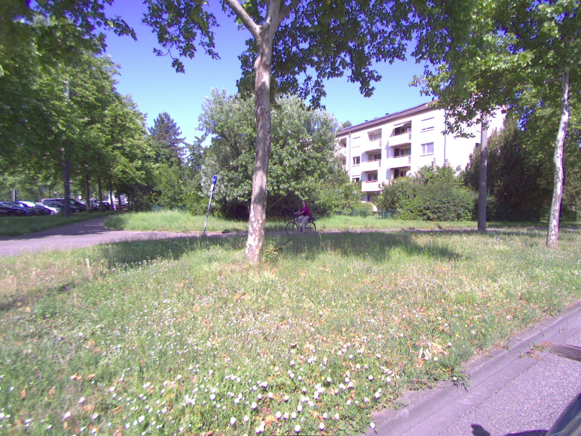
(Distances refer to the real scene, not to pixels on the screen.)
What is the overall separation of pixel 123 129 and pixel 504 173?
36960 mm

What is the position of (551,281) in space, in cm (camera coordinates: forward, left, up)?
(653, -482, -112)

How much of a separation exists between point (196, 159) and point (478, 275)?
27.7 m

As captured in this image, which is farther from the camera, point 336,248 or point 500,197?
point 500,197

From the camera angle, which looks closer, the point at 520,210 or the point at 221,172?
the point at 221,172

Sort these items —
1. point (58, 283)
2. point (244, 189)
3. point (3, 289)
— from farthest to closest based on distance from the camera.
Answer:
point (244, 189)
point (58, 283)
point (3, 289)

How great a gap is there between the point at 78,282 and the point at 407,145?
147 ft

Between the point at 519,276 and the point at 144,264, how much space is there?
7822 millimetres

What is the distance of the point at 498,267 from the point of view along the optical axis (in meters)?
7.77

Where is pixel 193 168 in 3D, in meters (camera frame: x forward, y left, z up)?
(32.63, 8.72, 4.27)

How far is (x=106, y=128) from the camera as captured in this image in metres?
33.2

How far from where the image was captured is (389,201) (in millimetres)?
29385

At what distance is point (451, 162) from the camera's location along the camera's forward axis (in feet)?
127

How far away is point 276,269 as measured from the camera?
7167mm

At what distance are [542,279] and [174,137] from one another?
6796 centimetres

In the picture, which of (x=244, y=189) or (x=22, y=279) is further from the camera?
(x=244, y=189)

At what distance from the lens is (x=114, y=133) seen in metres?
34.3

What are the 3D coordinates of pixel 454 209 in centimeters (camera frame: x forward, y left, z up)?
(3125, -1441, 74)

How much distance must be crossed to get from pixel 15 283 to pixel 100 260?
5.62 ft

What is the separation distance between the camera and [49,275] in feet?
22.8

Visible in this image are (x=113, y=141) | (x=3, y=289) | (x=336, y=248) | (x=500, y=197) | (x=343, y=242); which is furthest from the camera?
(x=113, y=141)

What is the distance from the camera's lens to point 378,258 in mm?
8362

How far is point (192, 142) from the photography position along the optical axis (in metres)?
29.8
